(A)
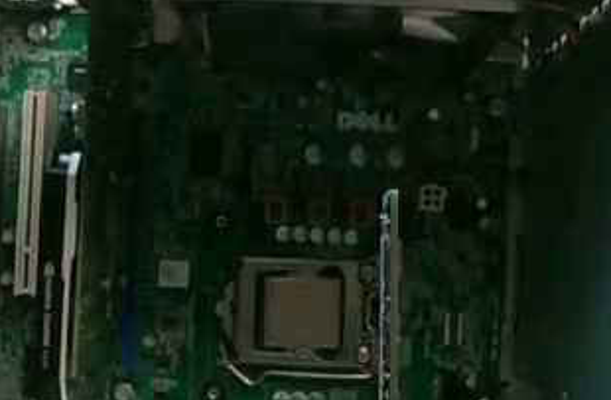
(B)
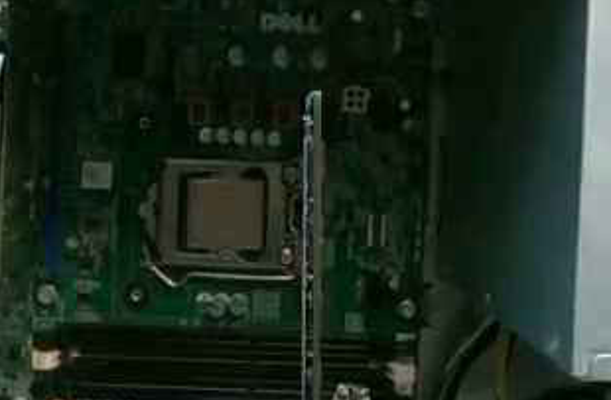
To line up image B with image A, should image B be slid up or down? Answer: down
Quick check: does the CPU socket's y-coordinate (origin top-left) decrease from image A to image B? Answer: yes
